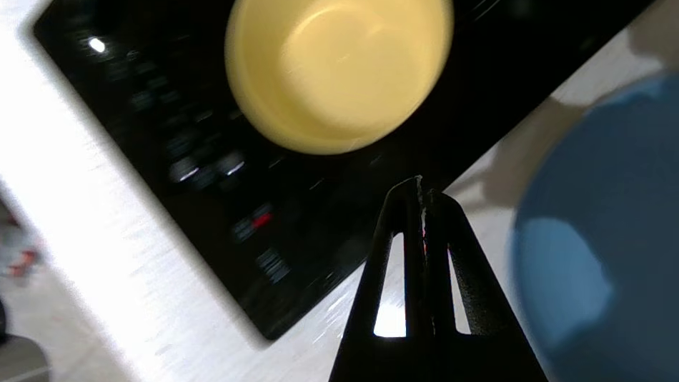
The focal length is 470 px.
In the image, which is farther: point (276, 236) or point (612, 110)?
point (276, 236)

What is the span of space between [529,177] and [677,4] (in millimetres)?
119

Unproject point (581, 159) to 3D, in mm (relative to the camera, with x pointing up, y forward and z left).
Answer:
(16, 232, -125)

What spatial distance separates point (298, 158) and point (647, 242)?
0.203 metres

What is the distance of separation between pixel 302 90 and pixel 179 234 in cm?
12.6

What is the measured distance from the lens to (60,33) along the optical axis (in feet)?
1.129

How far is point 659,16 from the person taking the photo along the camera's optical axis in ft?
0.795

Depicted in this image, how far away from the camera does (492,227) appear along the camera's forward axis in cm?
25.5

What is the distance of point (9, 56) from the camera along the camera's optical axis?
1.159 feet

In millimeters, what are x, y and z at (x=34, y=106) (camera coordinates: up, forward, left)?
(59, 346, 214)

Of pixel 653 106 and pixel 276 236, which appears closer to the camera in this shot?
pixel 653 106

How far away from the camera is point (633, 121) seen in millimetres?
226

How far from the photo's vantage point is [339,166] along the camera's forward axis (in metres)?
0.284

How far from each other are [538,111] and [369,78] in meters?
0.099

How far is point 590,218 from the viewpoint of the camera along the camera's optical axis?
239 millimetres

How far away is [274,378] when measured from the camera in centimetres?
29.1

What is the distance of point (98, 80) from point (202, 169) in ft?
0.330

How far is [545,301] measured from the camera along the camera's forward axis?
23.9 centimetres

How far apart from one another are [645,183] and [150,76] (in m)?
0.309

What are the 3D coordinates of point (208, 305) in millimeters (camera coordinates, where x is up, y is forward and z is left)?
(-75, 307, 85)
